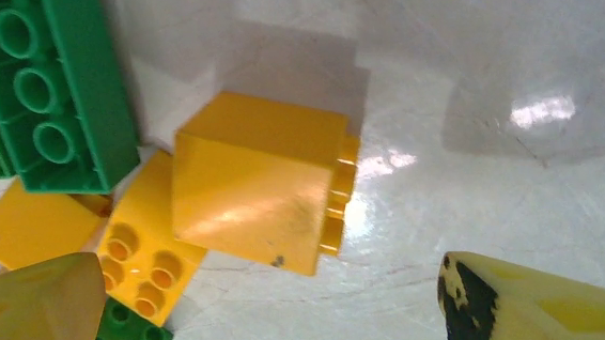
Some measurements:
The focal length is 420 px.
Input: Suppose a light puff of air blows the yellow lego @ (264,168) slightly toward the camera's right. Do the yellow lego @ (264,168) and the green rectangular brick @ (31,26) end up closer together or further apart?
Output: Further apart
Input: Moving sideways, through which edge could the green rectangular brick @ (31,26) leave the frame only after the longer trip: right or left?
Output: Right
